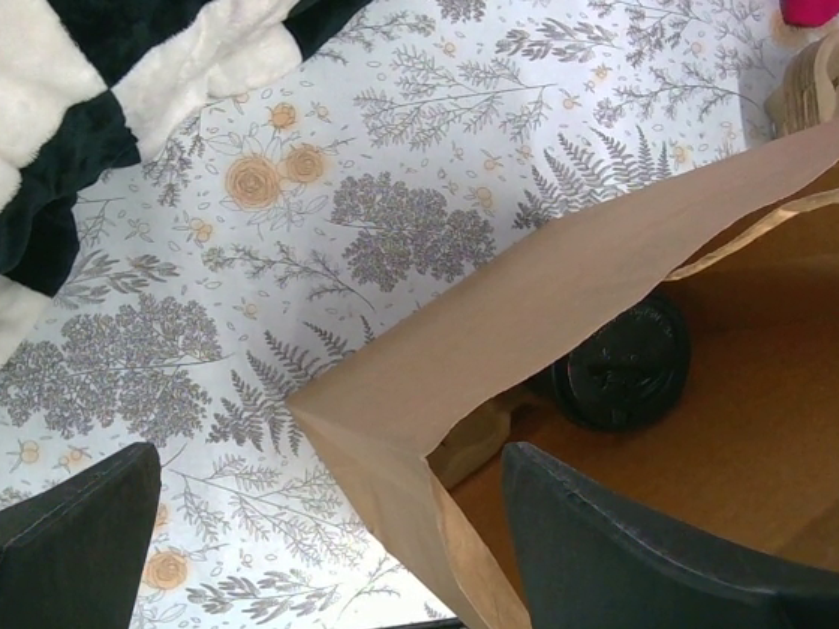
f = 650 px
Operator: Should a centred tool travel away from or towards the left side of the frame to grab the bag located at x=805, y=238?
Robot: Away from
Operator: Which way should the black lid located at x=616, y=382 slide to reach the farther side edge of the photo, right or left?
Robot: Left
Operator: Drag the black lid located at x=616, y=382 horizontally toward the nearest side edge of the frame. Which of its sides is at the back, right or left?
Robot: Left
